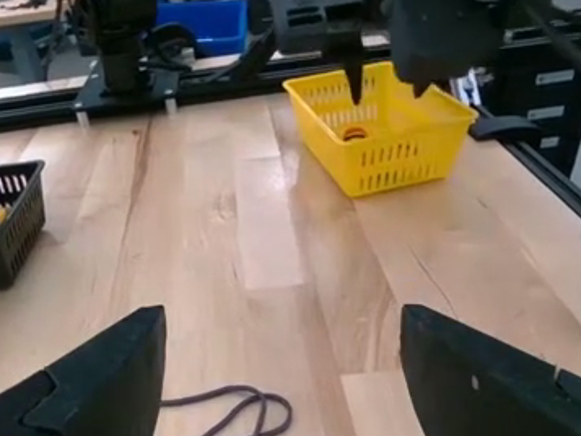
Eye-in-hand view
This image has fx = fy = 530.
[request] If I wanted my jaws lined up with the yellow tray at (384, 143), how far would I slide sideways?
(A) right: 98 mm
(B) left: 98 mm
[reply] (A) right: 98 mm
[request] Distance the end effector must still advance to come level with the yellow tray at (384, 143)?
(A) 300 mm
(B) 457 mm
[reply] (A) 300 mm
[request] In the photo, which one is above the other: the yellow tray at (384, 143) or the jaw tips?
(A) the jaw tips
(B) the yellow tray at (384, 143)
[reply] (B) the yellow tray at (384, 143)
